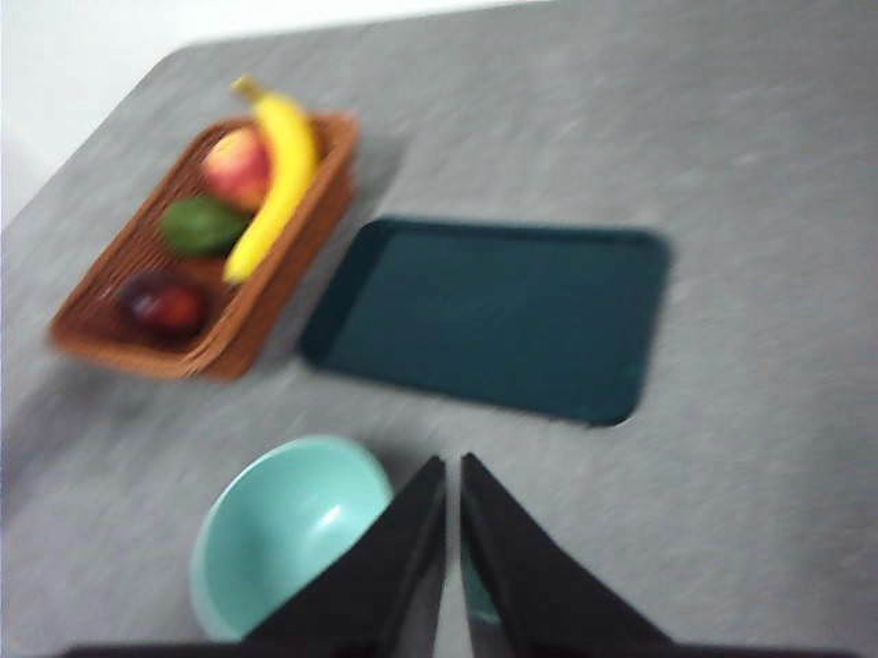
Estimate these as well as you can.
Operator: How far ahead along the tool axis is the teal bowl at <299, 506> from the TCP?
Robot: 8.6 inches
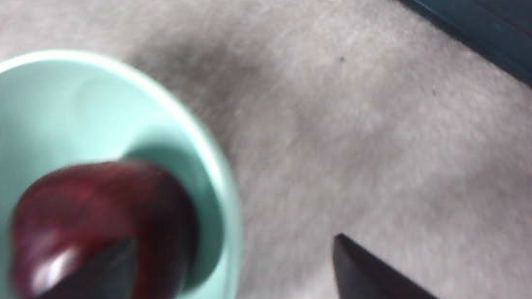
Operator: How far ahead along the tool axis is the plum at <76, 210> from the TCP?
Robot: 0.6 inches
